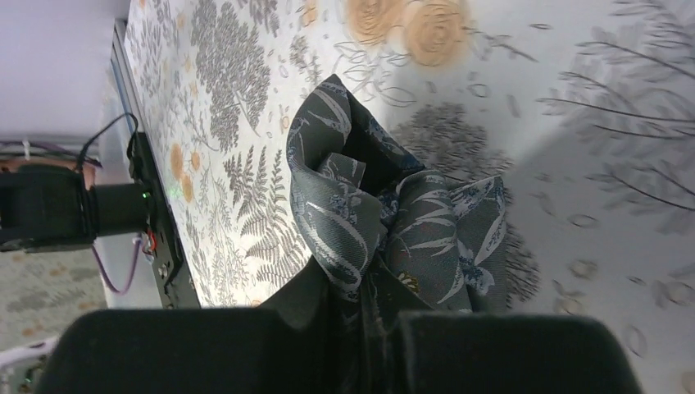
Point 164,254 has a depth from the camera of 41.8 centimeters.
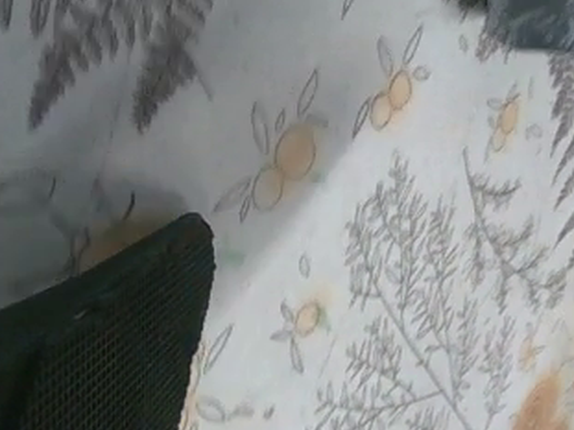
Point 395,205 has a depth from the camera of 20.7 centimeters.
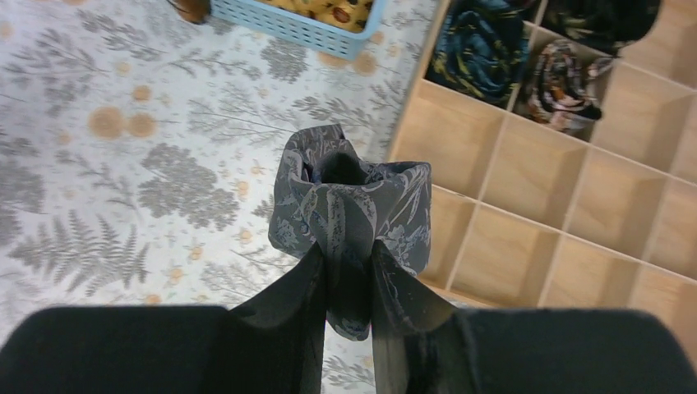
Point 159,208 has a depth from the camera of 42.7 centimeters.
